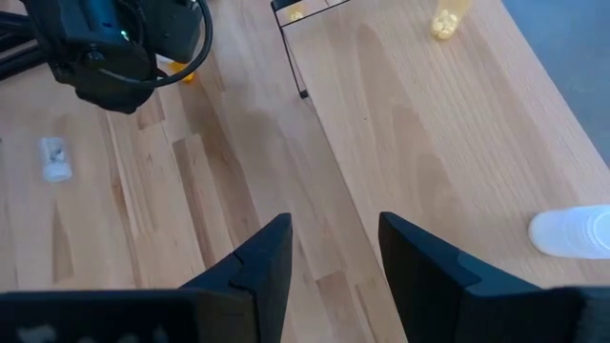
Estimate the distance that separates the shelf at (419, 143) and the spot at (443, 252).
206 millimetres
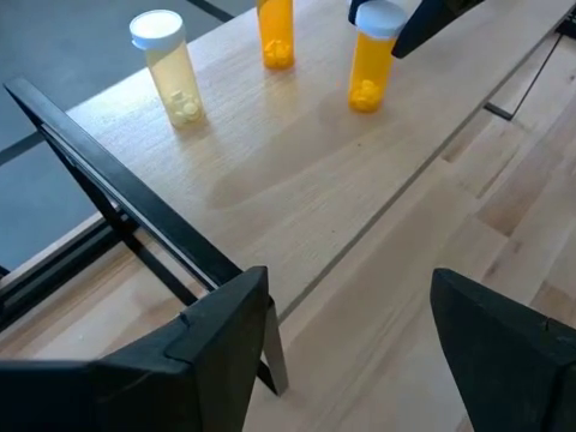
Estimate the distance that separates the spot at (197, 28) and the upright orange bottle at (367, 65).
2118 millimetres
